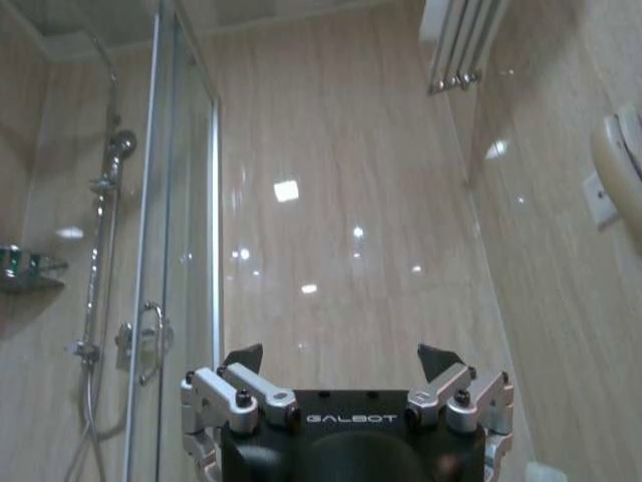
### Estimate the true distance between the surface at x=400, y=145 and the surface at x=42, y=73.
1.80 meters.

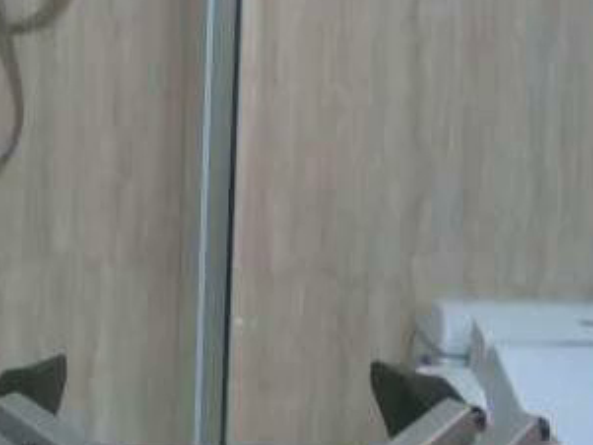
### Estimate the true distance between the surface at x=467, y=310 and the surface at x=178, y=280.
0.54 meters.

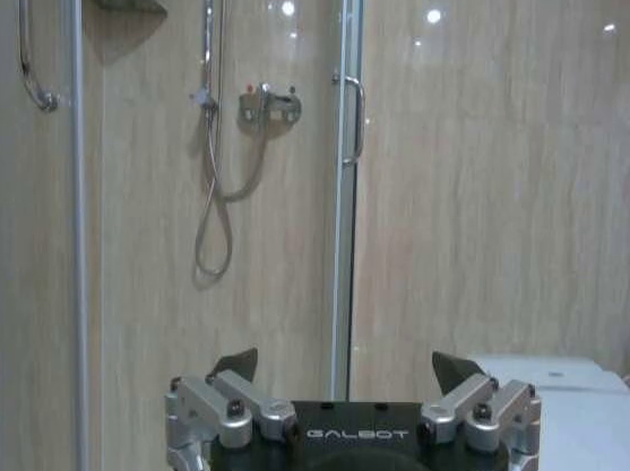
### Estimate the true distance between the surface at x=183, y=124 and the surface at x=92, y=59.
0.31 meters.

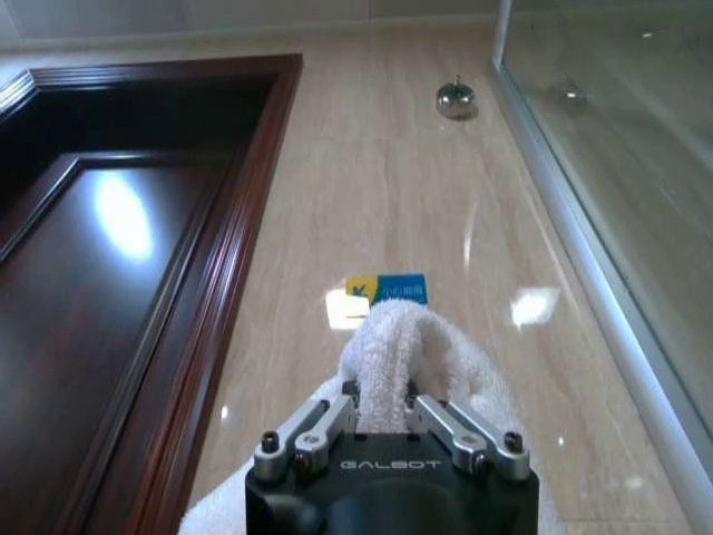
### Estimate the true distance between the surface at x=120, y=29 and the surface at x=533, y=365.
1.49 meters.

